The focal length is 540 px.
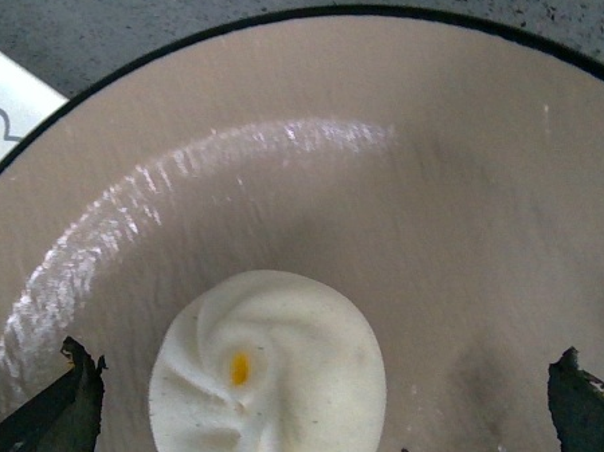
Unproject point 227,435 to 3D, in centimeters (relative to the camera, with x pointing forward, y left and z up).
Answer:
(10.0, 1.4, -4.0)

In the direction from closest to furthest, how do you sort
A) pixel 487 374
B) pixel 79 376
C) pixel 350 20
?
pixel 79 376, pixel 487 374, pixel 350 20

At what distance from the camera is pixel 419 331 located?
0.440 ft

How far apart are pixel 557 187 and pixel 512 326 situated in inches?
1.37

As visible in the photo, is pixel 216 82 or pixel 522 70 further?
pixel 216 82

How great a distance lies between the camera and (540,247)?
0.131 m

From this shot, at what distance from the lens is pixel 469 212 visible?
14.1cm

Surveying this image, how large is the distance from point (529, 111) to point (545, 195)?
0.067ft

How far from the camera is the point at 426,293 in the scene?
0.138 meters

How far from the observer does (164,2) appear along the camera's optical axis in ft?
0.835

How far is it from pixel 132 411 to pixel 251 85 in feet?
0.323

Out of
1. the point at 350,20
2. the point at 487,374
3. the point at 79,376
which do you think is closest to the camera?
the point at 79,376

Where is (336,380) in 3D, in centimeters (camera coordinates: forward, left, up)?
(10.3, -0.7, -3.0)

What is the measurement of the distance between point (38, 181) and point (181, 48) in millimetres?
58

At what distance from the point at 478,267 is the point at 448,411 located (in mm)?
36

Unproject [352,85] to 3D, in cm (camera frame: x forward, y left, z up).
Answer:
(15.1, -1.4, 3.8)

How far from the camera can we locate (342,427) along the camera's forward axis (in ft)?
0.333

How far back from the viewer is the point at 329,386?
102 millimetres

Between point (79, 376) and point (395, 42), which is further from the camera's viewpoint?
point (395, 42)

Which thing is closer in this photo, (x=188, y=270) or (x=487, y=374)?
(x=487, y=374)

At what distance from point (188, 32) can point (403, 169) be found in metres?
0.139

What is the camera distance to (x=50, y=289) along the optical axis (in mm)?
155

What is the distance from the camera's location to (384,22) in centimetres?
14.4
